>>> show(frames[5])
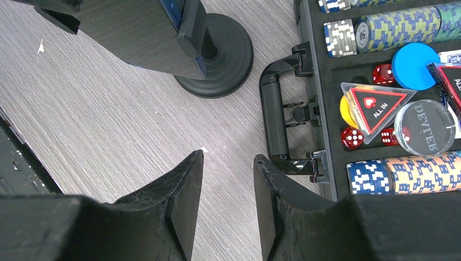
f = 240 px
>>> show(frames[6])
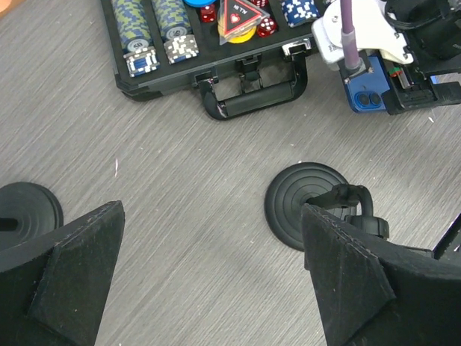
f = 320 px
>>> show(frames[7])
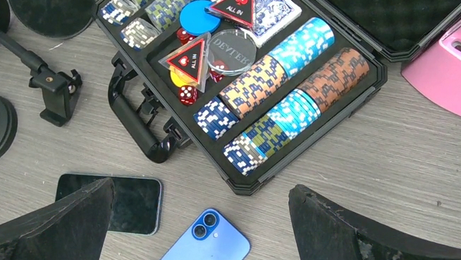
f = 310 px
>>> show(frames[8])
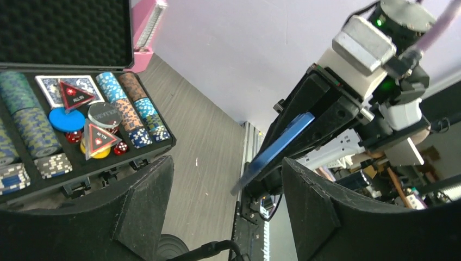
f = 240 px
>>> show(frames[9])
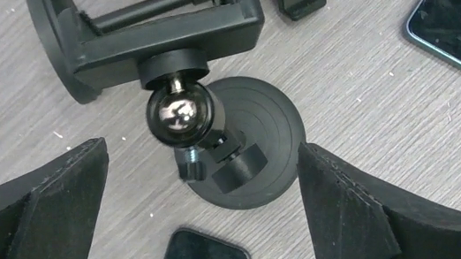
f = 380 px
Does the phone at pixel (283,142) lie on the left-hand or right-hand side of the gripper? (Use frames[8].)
right
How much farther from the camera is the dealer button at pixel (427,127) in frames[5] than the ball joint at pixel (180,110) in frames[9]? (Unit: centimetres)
5.4 cm
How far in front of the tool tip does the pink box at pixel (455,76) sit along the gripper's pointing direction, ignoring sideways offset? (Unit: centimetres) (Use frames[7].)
about 17.8 cm
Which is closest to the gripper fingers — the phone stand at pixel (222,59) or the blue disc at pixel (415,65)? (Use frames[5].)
the phone stand
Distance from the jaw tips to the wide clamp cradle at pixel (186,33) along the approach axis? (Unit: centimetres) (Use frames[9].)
about 4.9 cm
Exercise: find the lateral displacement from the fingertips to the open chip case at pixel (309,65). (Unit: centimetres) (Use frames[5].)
right: 8.9 cm
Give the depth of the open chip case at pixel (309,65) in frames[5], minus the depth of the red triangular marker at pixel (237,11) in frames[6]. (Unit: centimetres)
-14.5 cm
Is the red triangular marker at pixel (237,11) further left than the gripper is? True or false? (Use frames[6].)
false
